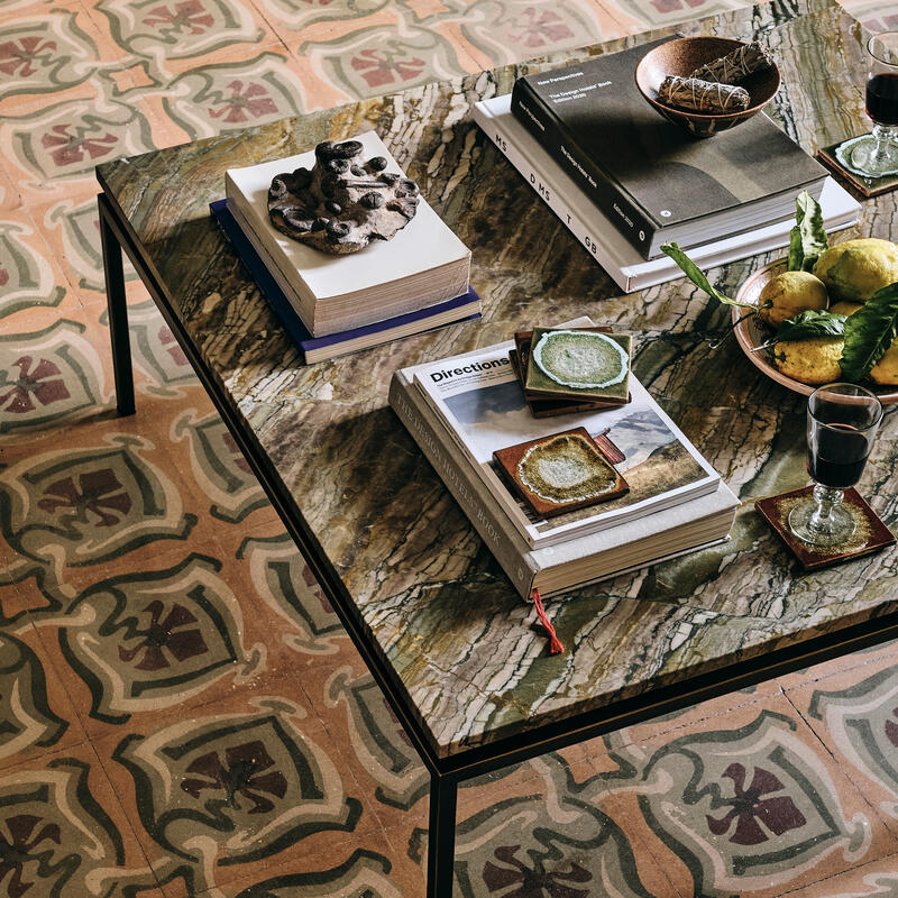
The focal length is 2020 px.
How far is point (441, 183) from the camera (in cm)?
221.4
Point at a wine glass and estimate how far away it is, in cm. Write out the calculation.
Position in the image: (834, 460)
Edge pixels: (816, 546), (850, 384)
Apparent size = sqrt((850 - 816)^2 + (546 - 384)^2) = 166 px
Real size: about 14.8 cm
Distance from the camera = focal length * real size / apparent size = 2020 * 14.8 / 166 = 180.1 cm
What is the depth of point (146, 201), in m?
2.182
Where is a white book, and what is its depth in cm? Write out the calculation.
Position in the image: (608, 232)
Edge pixels: (474, 118), (854, 222)
Apparent size = sqrt((854 - 474)^2 + (222 - 118)^2) = 394 px
Real size: about 42.0 cm
Distance from the camera = focal length * real size / apparent size = 2020 * 42.0 / 394 = 215.3 cm
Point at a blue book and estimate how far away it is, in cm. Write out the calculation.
Position in the image: (346, 337)
Edge pixels: (209, 207), (474, 319)
Apparent size = sqrt((474 - 209)^2 + (319 - 207)^2) = 288 px
Real size: about 29.1 cm
Distance from the camera = focal length * real size / apparent size = 2020 * 29.1 / 288 = 204.1 cm
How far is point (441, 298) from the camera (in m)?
2.056
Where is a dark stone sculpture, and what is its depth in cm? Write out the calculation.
Position in the image: (341, 200)
Edge pixels: (268, 204), (419, 196)
Apparent size = sqrt((419 - 268)^2 + (204 - 196)^2) = 151 px
Real size: about 15.4 cm
Distance from the camera = focal length * real size / apparent size = 2020 * 15.4 / 151 = 206.0 cm
